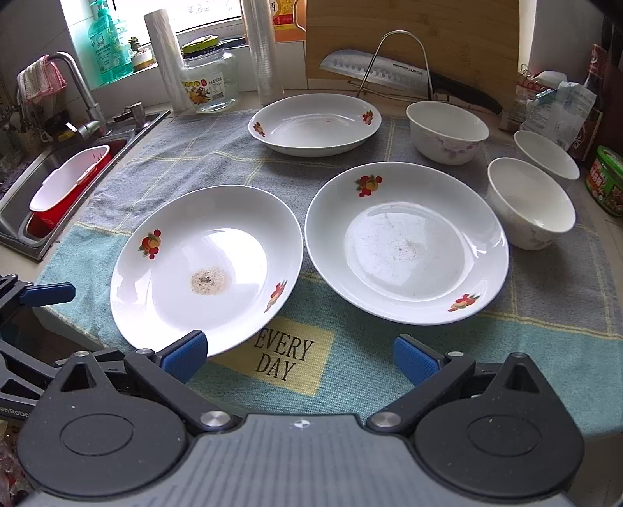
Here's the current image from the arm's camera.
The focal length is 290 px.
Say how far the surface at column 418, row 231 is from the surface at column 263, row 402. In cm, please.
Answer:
20.3 cm
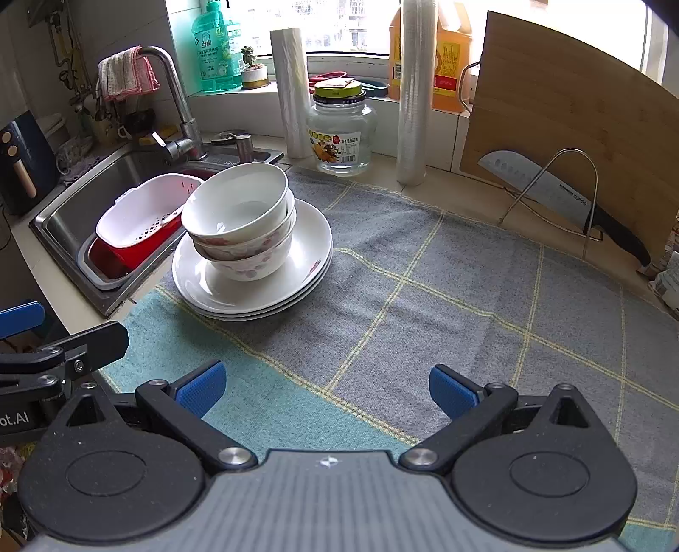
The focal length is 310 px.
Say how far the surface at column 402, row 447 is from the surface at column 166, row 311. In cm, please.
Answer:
29.3 cm
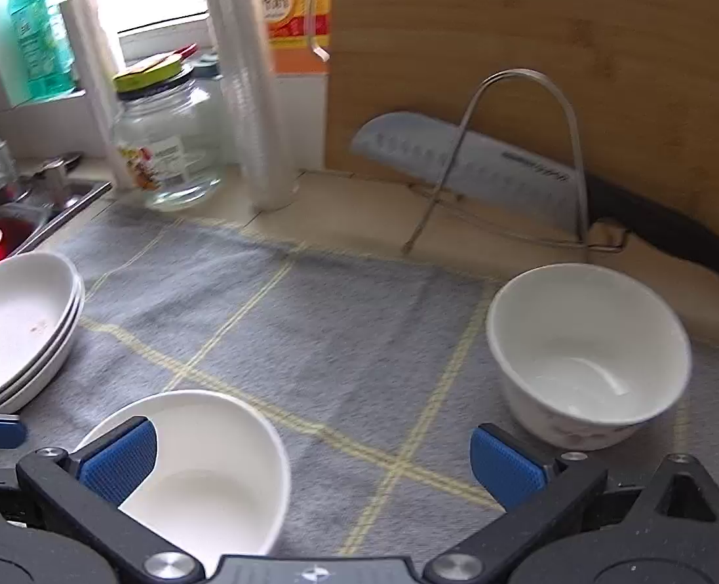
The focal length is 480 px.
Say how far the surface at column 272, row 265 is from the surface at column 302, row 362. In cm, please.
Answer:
10.8 cm
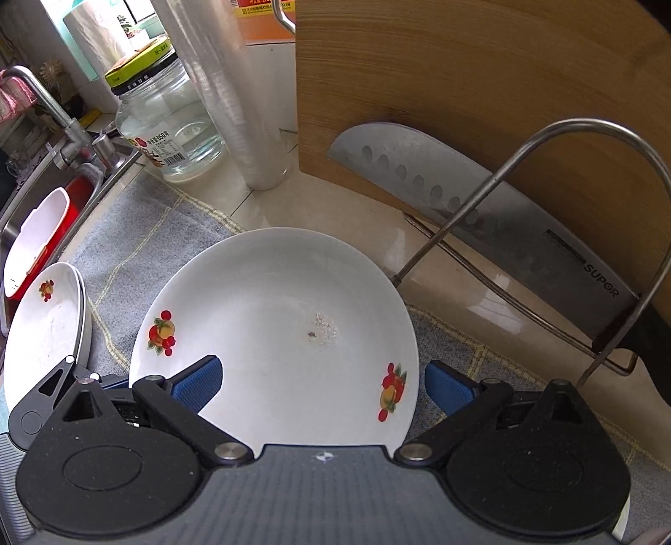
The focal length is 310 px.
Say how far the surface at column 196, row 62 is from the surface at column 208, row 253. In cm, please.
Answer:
13.8 cm
